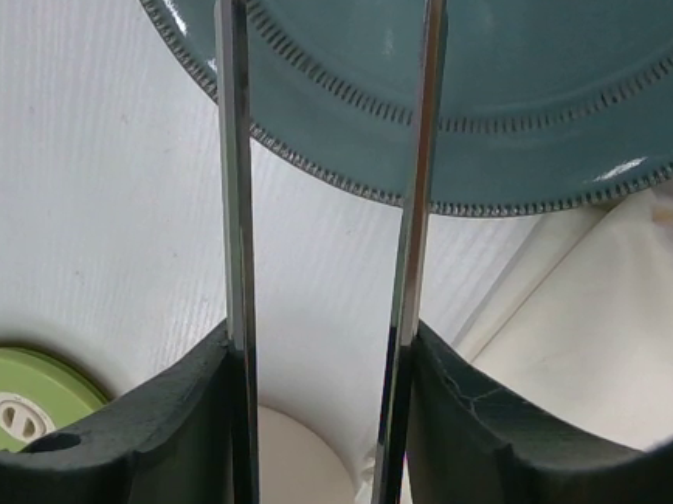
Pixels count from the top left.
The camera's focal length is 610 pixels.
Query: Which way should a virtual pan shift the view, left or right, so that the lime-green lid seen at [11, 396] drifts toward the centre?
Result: left
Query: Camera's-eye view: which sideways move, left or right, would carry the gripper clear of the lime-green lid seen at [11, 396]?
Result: right
